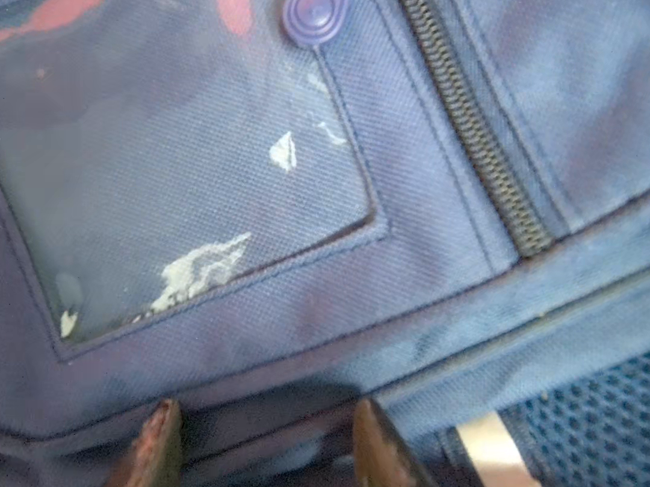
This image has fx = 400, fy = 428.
Operator: Can you tell how far the spot at (365,88) is from the camera (centimetres)? Round it. Don't use digits.
Robot: nine centimetres
Operator: Can you tell how far the spot at (606,151) is from the camera (centimetres)? Round it. Don't use digits.
Robot: nine centimetres
Operator: Can you tell how far the spot at (611,361) is from the camera (centimetres)? Round it. Don't use digits.
Robot: ten centimetres
